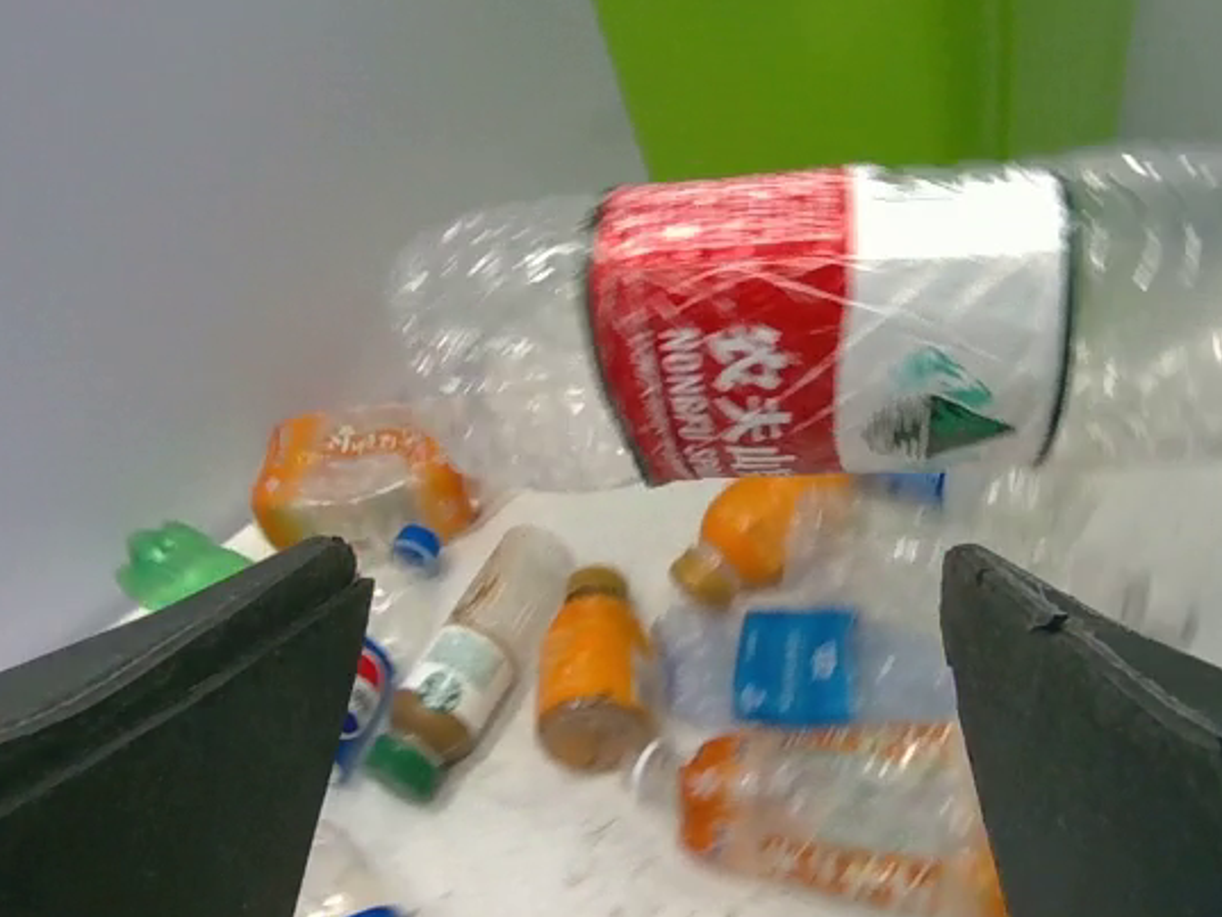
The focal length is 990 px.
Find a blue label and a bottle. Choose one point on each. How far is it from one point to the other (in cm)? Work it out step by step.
Blue label: pixel (795, 670), depth ≈ 51.7 cm
Bottle: pixel (453, 688), depth ≈ 54.4 cm
Difference in the image plane ≈ 18.6 cm
Depth difference = 54.4 − 51.7 = 2.7 cm
Distance = √(difference in the image plane² + depth difference²) = √(18.6² + 2.7²) = 18.8 cm
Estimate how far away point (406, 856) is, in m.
0.529
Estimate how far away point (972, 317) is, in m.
0.165
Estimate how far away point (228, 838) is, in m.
0.106
